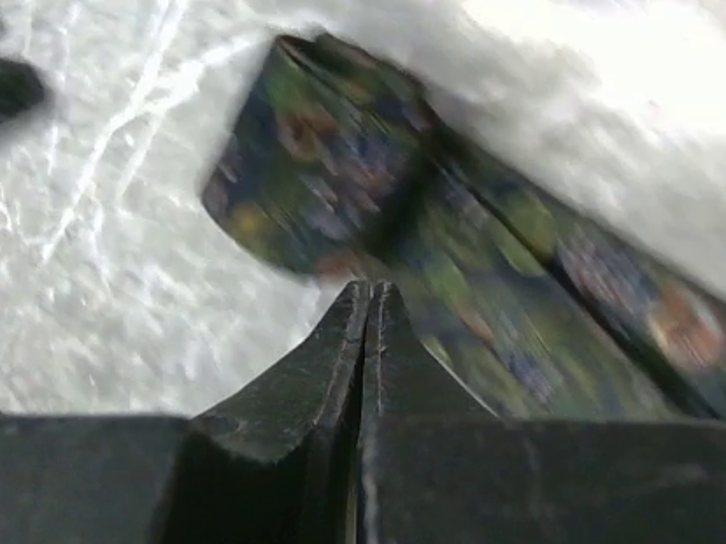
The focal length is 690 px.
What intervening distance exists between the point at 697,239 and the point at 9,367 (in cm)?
42.0

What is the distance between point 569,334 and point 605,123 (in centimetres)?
6.6

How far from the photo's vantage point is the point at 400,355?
103 mm

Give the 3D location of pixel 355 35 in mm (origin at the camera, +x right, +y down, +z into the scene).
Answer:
(-3, -91, 261)

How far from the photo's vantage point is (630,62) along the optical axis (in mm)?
198

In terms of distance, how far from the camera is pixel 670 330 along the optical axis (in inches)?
7.79

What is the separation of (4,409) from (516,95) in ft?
1.304

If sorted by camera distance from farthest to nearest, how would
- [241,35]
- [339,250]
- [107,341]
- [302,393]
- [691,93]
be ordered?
[107,341], [241,35], [339,250], [691,93], [302,393]

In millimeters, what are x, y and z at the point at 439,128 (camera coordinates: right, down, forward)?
(26, -49, 231)

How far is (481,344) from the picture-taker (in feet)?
0.773

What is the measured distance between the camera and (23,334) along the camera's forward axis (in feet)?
1.443

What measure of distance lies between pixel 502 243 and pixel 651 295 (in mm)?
50

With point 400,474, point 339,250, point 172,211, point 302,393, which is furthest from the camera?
point 172,211

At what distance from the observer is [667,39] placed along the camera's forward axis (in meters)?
0.191

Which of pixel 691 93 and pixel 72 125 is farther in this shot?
pixel 72 125

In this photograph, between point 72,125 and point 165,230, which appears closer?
point 165,230

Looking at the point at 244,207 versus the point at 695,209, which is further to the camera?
the point at 244,207

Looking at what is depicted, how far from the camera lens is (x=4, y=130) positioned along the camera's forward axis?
0.510ft

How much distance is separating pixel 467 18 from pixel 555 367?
0.396ft

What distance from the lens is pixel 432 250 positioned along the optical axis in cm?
24.5

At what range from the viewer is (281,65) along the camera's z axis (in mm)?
217

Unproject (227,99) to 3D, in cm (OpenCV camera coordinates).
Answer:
(-6.1, -7.8, 30.8)

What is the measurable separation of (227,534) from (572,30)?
0.661 feet
